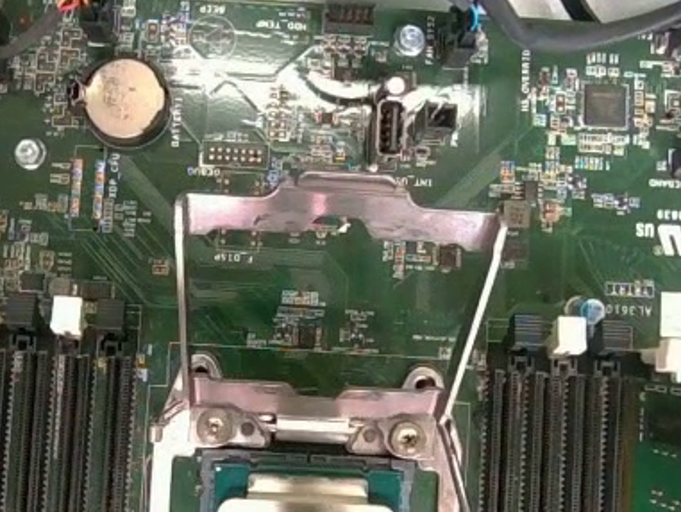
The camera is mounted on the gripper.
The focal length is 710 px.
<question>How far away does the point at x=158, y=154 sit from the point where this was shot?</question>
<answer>From the lens, the point at x=158, y=154 is about 7.0 in away.</answer>
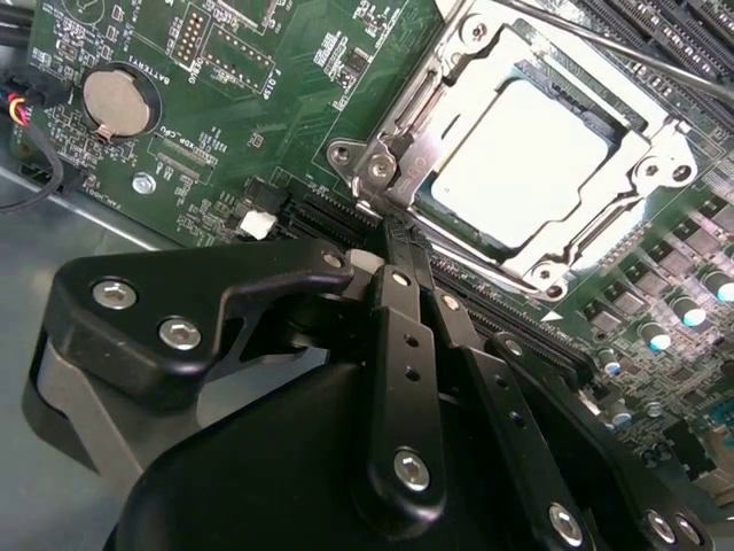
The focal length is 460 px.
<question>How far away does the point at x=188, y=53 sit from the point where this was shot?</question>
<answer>From the lens, the point at x=188, y=53 is about 5.3 in away.</answer>
